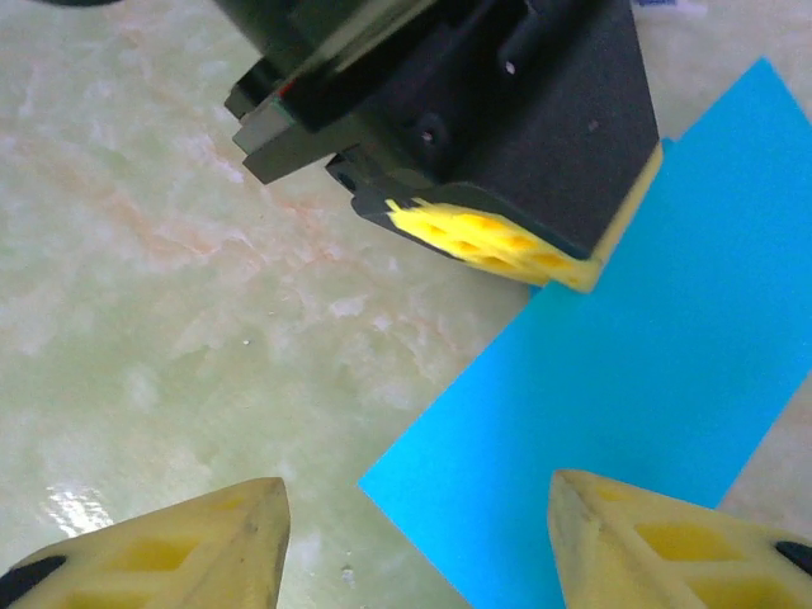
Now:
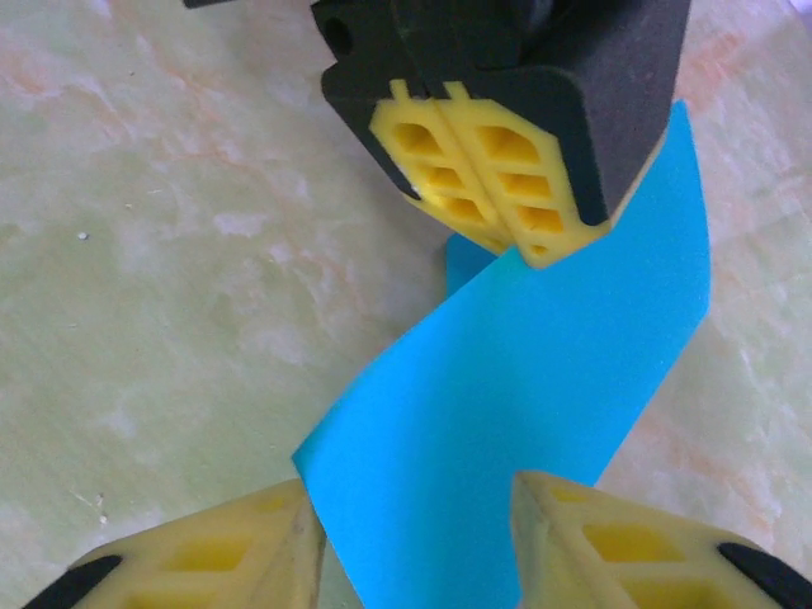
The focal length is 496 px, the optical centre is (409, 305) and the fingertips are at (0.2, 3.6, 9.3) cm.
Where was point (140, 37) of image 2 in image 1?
[263, 189]
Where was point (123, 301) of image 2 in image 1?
[277, 383]
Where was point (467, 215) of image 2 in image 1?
[501, 265]
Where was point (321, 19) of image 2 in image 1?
[334, 173]
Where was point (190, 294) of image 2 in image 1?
[320, 369]
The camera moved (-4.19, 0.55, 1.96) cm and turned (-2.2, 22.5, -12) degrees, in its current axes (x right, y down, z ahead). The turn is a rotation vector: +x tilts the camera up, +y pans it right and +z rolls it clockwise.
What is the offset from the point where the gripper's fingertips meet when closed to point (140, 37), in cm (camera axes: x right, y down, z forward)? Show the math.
In image 1: (263, 189)
Lens distortion: small
Corrected for the turn = (263, 189) rotated by (2.2, -22.5, 12) degrees = (47, 83)
Parallax in x = 47 - 140 = -93 px
Pixels from centre = 47 - 409 = -362 px
Depth = (focal length * move right - pixels from centre * move ahead) / parallax = (496 * (-4.19) - (-362) * 1.96) / (-93) = (-2078.24 - (-709.52)) / (-93) = -1368.72 / (-93) = 14.7 cm
Right of the camera: about -8.1 cm
Down from the camera: about -8.1 cm
From the fingertips = (right, down, depth) - fingertips = (-8.1, -8.1, 14.7) - (0.2, 3.6, 9.3) = (-8.3, -11.7, 5.4) cm
Between the fingers? no
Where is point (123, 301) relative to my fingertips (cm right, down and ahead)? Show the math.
In image 1: (277, 383)
Lens distortion: small
Corrected for the turn = (277, 383) rotated by (2.2, -22.5, 12) degrees = (17, 320)
Parallax in x = 17 - 123 = -106 px
Pixels from centre = 17 - 409 = -392 px
Depth = (focal length * move right - pixels from centre * move ahead) / parallax = (496 * (-4.19) - (-392) * 1.96) / (-106) = (-2078.24 - (-768.32)) / (-106) = -1309.92 / (-106) = 12.4 cm
Right of the camera = (x - centre x) * depth / focal length = (123 - 409) * 12.4 / 496 = -7.2 cm
Down from the camera = (y - centre y) * depth / focal length = (301 - 305) * 12.4 / 496 = -0.1 cm
From the fingertips = (right, down, depth) - fingertips = (-7.2, -0.1, 12.4) - (0.2, 3.6, 9.3) = (-7.4, -3.7, 3.1) cm
Between the fingers? no
